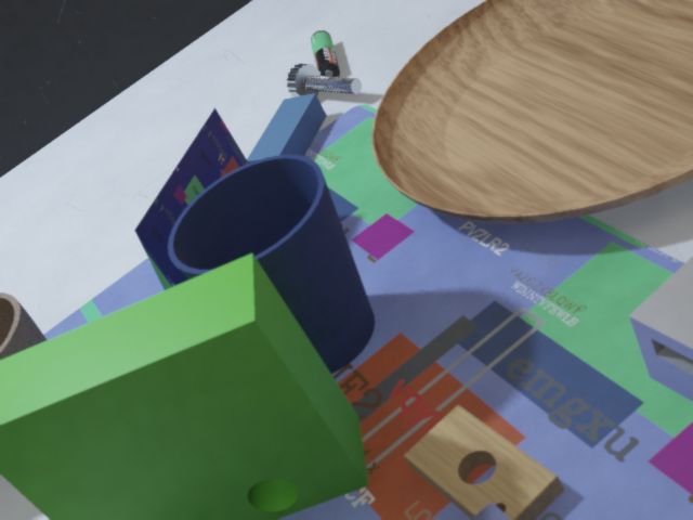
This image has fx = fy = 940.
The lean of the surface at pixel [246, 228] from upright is 8 degrees.
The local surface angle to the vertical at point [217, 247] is 8 degrees.
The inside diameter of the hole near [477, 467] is 1.8 centimetres.
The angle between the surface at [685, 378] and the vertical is 1 degree.
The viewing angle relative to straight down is 54 degrees.
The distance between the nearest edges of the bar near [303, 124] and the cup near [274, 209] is 13.9 centimetres.
